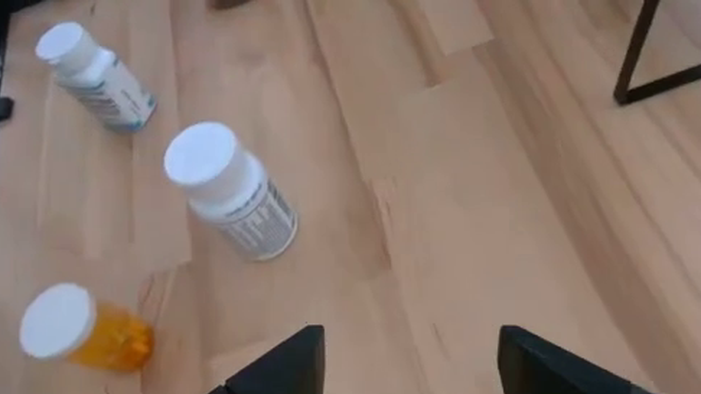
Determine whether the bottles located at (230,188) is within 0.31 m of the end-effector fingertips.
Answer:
Yes.
